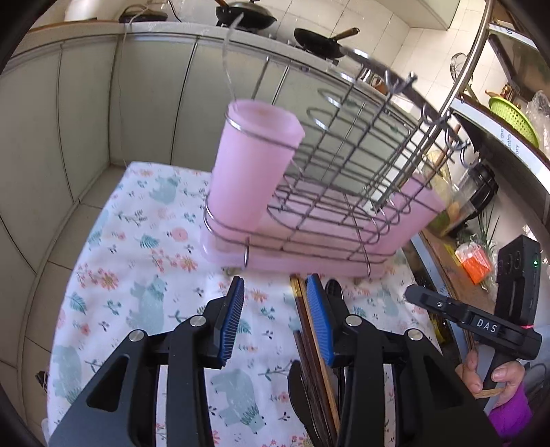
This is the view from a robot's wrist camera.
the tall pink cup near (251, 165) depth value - 15cm
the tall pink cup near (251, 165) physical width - 5cm
